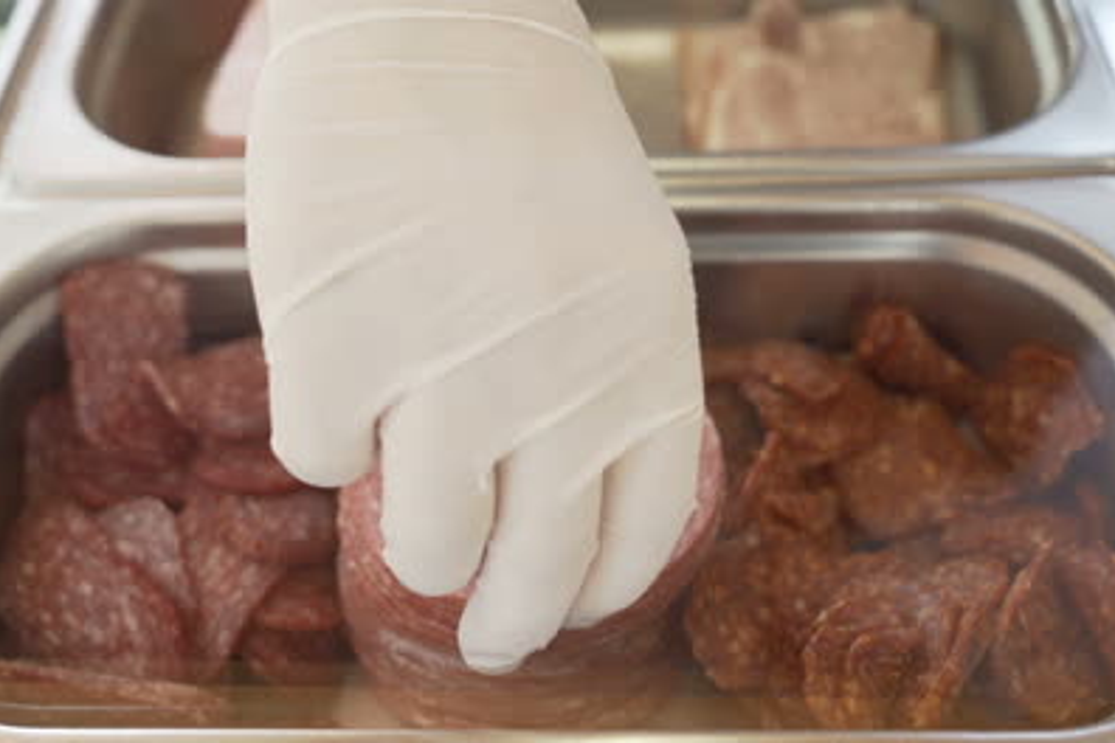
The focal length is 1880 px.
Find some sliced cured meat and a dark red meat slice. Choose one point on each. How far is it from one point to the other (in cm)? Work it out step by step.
Sliced cured meat: at (547, 676), depth ≈ 45.8 cm
Dark red meat slice: at (99, 696), depth ≈ 45.1 cm
Offset across the image ≈ 10.7 cm
Depth offset = 45.8 − 45.1 = 0.7 cm
Distance = √(offset across the image² + depth offset²) = √(10.7² + 0.7²) = 10.7 cm
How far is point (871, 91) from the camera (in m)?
0.640
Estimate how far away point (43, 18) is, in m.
0.591
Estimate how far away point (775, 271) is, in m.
0.544
